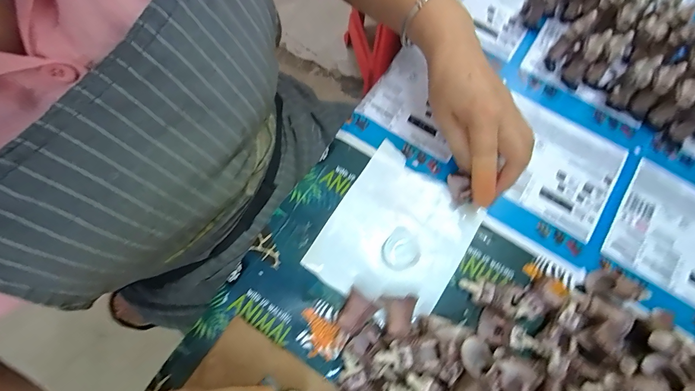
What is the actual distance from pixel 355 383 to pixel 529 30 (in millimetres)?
404

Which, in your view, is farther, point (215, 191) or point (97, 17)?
point (215, 191)

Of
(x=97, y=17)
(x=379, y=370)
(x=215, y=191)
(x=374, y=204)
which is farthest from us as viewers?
(x=374, y=204)

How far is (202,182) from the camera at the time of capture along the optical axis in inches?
8.75

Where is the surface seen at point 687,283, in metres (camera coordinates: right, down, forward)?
(0.306, 0.079, 0.297)

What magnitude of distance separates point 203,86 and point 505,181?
25.1 cm

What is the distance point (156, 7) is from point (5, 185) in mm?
111

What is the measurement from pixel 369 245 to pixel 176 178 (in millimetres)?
170

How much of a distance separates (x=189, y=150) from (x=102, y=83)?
0.06 metres

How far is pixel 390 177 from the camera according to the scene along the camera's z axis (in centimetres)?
32.6

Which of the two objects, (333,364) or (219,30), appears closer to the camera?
(219,30)

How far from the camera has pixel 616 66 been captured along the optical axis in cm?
35.6

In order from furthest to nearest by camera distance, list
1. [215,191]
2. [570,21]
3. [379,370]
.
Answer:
[570,21] > [379,370] > [215,191]

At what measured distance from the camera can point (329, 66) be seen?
1194 millimetres

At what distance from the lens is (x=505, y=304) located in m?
0.28

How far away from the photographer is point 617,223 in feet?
1.03

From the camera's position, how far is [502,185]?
0.30 meters

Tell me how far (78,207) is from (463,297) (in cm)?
28.7

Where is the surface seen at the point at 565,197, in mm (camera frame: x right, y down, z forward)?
(212, 1, 321)

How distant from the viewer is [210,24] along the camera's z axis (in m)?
0.20

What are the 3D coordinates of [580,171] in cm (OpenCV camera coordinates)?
(23.0, -2.3, 32.7)

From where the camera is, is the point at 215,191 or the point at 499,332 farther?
the point at 499,332

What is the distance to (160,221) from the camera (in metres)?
0.21
